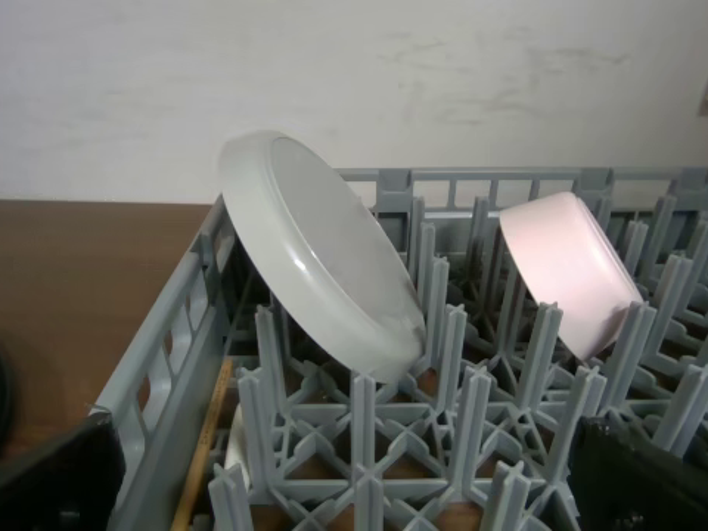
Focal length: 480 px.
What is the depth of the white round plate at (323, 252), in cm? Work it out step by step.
Physical span ≈ 16.1 cm
Opposite edges: (240, 137), (405, 370)
Span in pixels = √((405 - 240)² + (370 - 137)²) = 286 px
Depth = focal length × physical span / span in pixels = 480 × 16.1 / 286 = 27.0 cm
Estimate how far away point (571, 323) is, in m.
0.289
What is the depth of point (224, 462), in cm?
27.4
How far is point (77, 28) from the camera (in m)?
0.551
